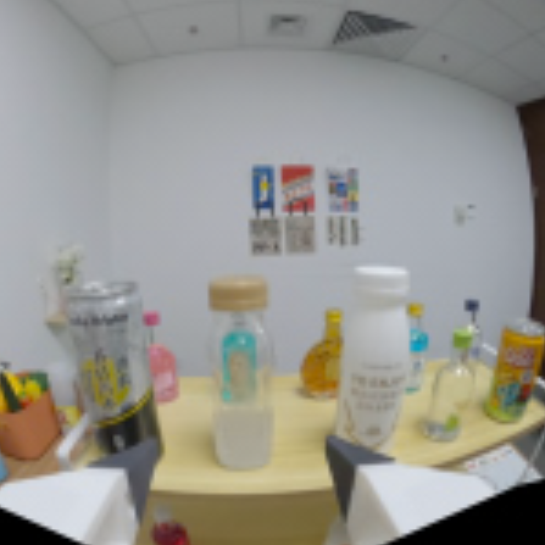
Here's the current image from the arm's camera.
Prompt: what is distance of the squat amber bottle to the camera
In cm, please. No need to be exact. Say it as you would aloud. If something is missing from the image, reply skip.
Response: Thirty-two centimetres

Prompt: Where along the depth axis is the tan cap, counting from the camera (cm)? No need to be exact. Say it as you would aloud. If something is missing from the image, reply skip.
Response: Twenty centimetres

Prompt: Locate the white milk bottle with one point. If something is missing from the image, reply skip.
Response: [374, 360]

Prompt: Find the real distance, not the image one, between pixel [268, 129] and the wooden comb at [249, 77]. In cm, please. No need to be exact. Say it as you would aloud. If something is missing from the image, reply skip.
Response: skip

